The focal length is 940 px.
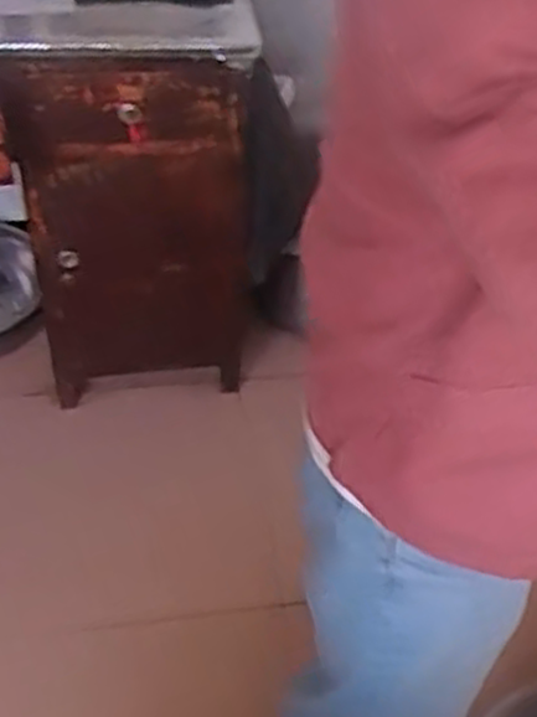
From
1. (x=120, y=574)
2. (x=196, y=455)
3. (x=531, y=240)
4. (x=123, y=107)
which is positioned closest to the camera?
(x=531, y=240)

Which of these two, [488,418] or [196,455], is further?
[196,455]

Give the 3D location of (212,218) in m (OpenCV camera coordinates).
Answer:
(-0.103, -0.262, 1.798)

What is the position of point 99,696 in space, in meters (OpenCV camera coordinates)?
(-0.301, 0.606, 1.696)

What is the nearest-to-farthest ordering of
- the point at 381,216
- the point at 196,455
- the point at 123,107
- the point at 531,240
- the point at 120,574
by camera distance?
the point at 531,240
the point at 381,216
the point at 123,107
the point at 120,574
the point at 196,455

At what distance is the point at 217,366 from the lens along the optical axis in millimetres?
2119

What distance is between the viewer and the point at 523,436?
68.7 cm

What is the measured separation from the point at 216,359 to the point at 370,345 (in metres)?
1.364

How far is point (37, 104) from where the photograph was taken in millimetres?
1623

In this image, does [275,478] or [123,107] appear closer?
[123,107]

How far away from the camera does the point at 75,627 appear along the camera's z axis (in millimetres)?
1754

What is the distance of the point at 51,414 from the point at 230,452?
424 millimetres

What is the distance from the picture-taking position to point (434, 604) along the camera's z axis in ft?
2.792

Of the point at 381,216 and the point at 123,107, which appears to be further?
the point at 123,107

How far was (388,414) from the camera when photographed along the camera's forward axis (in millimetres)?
755

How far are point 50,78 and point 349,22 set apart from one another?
44.60 inches

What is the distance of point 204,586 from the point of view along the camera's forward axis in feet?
5.878

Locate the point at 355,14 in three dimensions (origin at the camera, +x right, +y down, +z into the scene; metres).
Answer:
(0.050, -0.195, 0.538)

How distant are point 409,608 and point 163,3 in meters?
1.162

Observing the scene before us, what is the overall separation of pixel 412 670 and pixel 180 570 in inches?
38.47

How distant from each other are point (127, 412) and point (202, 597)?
0.516 m

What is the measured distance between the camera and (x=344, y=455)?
31.97 inches

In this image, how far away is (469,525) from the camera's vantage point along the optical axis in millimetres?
757
